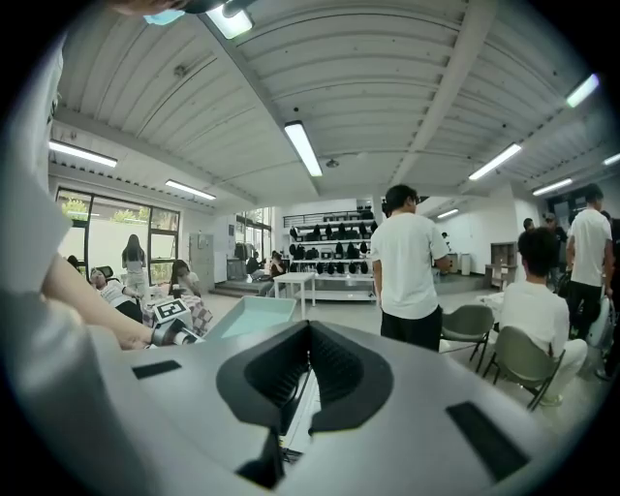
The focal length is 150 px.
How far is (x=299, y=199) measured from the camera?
4083mm

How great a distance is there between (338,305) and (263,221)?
3474 mm

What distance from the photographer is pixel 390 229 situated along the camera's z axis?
884 mm

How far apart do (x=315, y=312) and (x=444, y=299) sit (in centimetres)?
300.9

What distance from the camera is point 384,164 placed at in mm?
2672

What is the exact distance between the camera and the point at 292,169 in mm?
2864

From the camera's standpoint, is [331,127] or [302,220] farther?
[302,220]

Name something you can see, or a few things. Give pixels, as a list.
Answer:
- pan (253, 315)

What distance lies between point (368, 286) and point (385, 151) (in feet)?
10.004

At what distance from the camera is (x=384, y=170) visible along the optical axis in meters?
2.927

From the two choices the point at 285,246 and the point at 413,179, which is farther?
the point at 285,246

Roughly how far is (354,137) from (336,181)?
1.595 m

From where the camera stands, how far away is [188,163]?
209.1cm

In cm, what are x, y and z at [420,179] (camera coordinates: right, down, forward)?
(285.3, -178.7, 311.4)

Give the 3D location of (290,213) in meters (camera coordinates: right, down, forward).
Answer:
(-0.707, -1.097, 4.595)

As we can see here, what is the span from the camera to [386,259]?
910mm

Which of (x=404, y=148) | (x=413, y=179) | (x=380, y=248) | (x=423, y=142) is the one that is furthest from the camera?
(x=413, y=179)

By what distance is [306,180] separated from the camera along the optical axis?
134.51 inches
